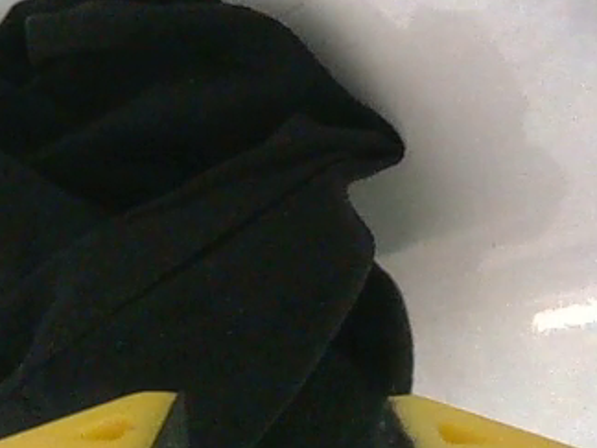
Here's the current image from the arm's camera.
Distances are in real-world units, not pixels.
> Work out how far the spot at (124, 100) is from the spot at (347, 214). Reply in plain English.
From the spot at (124, 100) to the spot at (347, 214) it is 5.8 centimeters.
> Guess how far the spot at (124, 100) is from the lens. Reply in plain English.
From the viewpoint of this photo, the spot at (124, 100) is 16.0 centimeters away.
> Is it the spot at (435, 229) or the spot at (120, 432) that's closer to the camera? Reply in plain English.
Of the spot at (435, 229) and the spot at (120, 432), nearest the camera position is the spot at (120, 432).
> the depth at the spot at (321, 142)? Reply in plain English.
The range from the camera to the spot at (321, 142) is 14.0 centimeters.
